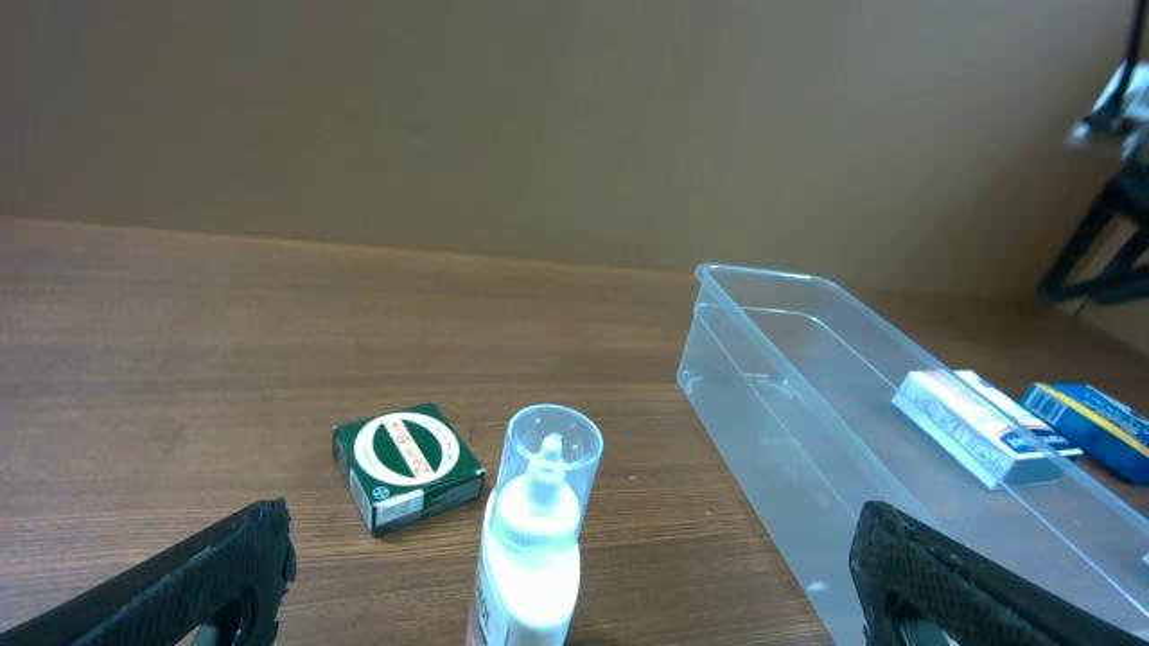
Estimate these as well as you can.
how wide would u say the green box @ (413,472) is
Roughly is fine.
6 cm
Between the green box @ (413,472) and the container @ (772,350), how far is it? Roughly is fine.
22 cm
